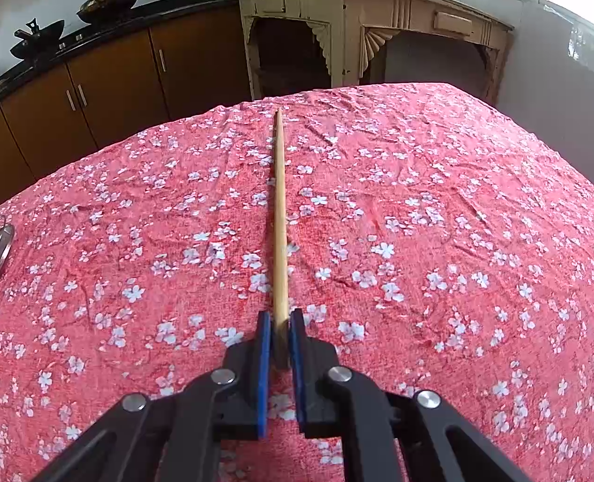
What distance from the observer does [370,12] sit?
0.47m

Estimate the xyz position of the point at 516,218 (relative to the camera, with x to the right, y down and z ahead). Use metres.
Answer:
(0.175, -0.019, 0.179)

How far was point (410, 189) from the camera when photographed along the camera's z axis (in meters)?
0.20

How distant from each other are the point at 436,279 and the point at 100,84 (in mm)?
1342

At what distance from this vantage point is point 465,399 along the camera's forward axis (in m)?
0.10

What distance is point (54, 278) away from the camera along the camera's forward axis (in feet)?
0.47

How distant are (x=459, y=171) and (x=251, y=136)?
0.625 ft

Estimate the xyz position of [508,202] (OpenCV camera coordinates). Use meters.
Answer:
(0.181, -0.034, 0.196)

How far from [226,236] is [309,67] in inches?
41.37

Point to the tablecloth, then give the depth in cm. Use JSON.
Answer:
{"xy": [468, 273], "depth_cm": 14.8}

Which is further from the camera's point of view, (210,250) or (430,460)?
(210,250)

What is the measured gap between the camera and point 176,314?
0.13 metres

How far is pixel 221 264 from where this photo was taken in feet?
0.50

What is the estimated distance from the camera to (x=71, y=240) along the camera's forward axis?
0.543 ft

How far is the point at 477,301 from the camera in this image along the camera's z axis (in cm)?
13.4

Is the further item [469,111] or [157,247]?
[469,111]

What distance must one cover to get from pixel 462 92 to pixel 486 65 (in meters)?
0.67

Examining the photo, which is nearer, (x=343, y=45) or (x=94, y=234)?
(x=94, y=234)

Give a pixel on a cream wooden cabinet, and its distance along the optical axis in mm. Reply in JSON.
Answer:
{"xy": [369, 24], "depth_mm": 495}
